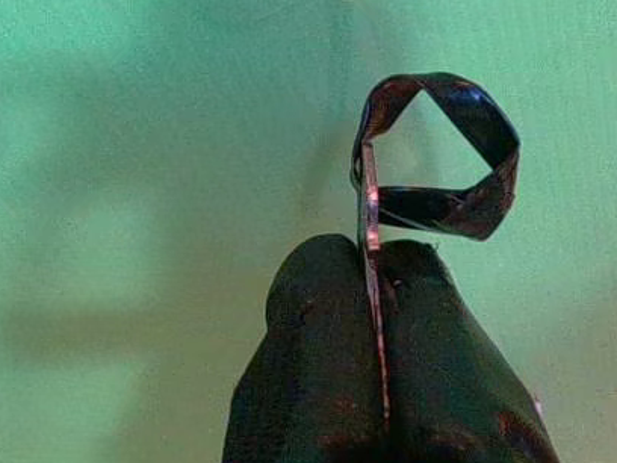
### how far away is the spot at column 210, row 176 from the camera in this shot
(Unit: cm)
Around 11.7 cm

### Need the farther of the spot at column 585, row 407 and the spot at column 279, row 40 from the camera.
The spot at column 585, row 407

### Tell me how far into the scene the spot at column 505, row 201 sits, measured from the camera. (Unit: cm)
Around 10.9 cm

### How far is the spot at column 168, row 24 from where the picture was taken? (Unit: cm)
Around 10.1 cm

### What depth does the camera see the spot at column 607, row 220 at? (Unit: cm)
Around 14.9 cm

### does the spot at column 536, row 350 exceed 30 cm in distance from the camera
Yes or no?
No

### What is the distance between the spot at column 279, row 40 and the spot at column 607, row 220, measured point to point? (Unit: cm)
Around 9.3 cm

